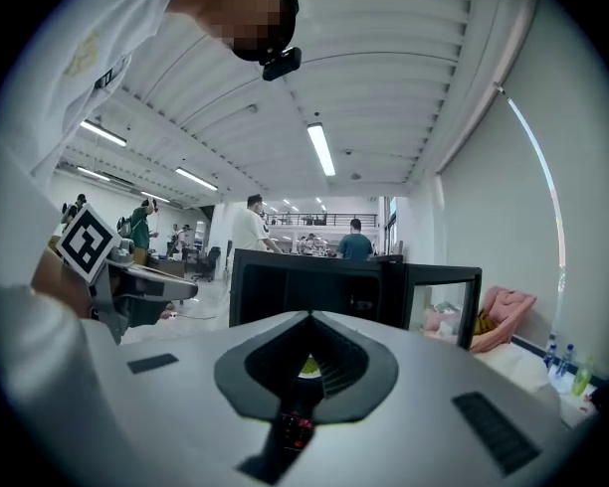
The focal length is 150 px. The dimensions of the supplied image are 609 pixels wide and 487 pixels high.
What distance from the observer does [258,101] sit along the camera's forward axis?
1.409 m

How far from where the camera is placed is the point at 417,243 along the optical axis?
8.017ft

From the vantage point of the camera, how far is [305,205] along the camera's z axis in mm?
4167

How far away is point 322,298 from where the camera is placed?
1.918ft

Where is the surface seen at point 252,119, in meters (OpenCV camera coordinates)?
(-0.750, -1.741, 1.703)

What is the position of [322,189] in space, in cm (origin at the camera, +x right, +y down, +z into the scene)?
(45.1, -133.8, 356.2)

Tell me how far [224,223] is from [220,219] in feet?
0.637

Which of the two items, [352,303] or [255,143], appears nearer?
[352,303]

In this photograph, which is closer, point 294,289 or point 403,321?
point 403,321

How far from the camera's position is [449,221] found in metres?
1.694

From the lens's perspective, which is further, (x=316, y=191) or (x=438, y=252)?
(x=316, y=191)

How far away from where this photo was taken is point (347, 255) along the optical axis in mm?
2292

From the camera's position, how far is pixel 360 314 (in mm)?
333

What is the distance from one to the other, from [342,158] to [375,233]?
2.329 m

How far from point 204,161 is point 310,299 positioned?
3.599 metres

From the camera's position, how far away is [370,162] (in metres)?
2.474

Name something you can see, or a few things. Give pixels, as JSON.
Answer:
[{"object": "shelved plate", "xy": [307, 366]}]

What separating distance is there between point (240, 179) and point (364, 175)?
2938 mm
